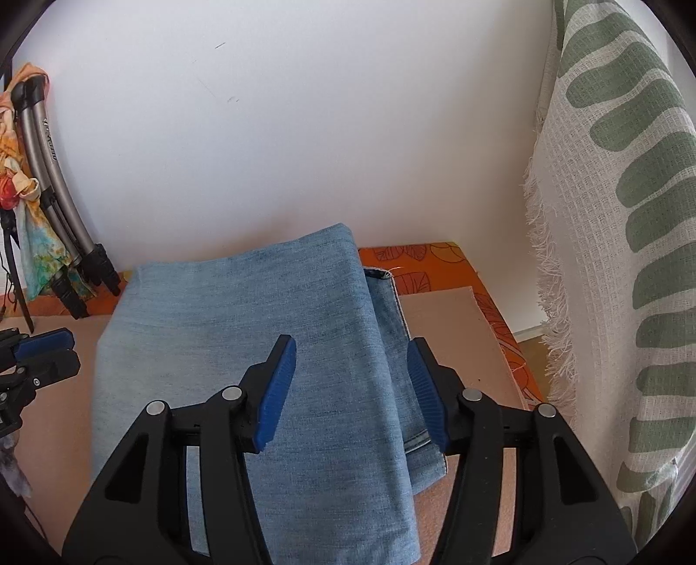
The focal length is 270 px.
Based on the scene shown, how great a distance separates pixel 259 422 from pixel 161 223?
26.7 cm

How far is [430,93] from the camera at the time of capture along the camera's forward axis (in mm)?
204

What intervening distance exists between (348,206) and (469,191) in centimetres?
14.8

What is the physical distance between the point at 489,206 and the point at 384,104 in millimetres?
190

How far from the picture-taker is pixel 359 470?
0.10 m

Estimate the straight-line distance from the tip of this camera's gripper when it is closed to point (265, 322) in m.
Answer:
0.07

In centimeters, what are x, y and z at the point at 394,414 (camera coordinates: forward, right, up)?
(12.1, 2.3, -6.9)

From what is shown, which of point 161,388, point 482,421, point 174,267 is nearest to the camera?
point 482,421

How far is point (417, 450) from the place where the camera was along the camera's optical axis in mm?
133

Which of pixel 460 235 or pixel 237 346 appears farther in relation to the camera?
pixel 460 235

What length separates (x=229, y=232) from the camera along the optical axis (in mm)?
267

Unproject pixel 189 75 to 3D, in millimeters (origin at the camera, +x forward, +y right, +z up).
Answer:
(149, -136, 173)

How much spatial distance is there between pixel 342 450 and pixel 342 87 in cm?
26.3

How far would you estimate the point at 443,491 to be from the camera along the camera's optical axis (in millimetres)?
132

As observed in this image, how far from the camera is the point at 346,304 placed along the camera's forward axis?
16.1cm

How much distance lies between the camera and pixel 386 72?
0.611 ft

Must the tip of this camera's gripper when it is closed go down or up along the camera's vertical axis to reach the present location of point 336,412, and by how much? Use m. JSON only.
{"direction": "down", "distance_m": 0.032}

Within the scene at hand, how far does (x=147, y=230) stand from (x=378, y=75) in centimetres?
28.7

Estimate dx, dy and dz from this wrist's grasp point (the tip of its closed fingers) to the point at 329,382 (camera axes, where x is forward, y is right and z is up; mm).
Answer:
(8, -12, -20)

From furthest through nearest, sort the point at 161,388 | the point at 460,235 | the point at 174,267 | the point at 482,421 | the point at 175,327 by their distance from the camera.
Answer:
the point at 460,235, the point at 174,267, the point at 175,327, the point at 161,388, the point at 482,421

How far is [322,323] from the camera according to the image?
0.16m

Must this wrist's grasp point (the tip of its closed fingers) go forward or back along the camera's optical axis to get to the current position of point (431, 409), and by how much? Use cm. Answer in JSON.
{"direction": "back", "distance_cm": 5.0}

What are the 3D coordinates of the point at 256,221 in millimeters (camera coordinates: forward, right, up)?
(267, -98, 59)

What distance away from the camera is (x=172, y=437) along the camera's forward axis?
0.06m

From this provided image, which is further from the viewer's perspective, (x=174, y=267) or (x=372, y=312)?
(x=174, y=267)

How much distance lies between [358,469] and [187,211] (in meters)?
0.27

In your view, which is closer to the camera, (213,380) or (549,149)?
(213,380)
